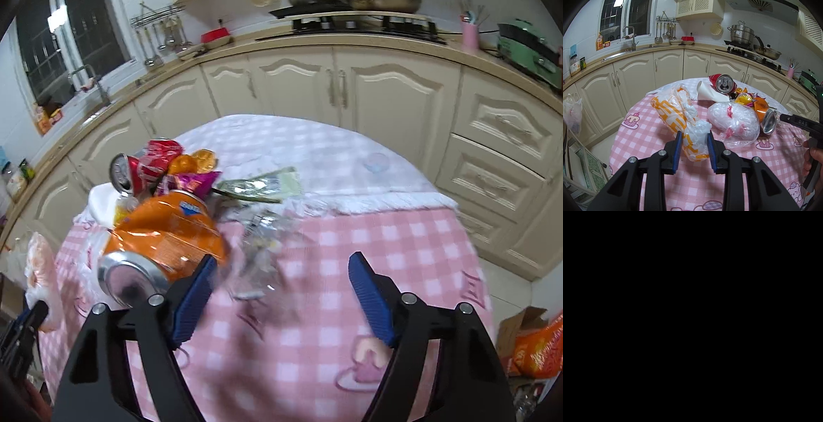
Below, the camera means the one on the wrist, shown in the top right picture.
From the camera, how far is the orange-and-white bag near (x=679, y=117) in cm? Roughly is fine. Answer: Roughly 12cm from the viewpoint.
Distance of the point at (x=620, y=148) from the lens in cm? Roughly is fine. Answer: The depth is 14cm.
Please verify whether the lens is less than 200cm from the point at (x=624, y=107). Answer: Yes.
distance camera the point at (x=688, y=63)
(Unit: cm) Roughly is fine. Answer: About 117cm.
